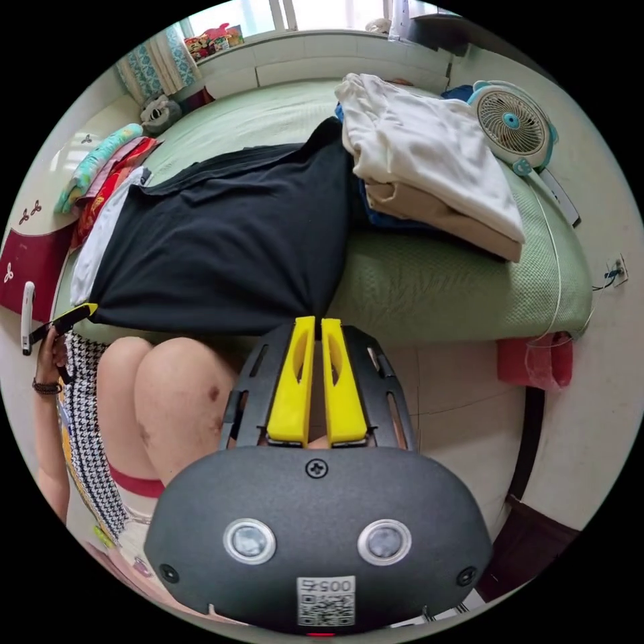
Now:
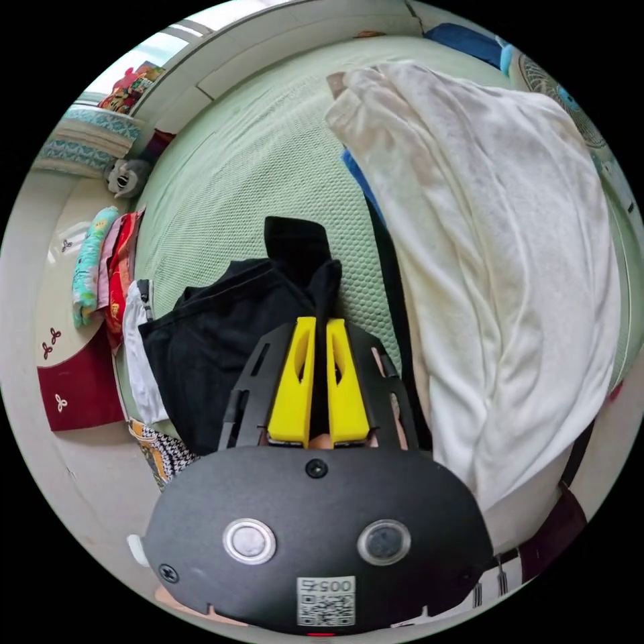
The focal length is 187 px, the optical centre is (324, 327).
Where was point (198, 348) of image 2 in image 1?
[176, 203]
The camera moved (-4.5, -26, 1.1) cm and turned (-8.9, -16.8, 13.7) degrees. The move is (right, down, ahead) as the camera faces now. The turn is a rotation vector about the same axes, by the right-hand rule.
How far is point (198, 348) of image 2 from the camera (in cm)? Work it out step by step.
Match in image 1: (176, 203)
Lens distortion: too large to triangulate
Depth by eye: about 29.1 cm
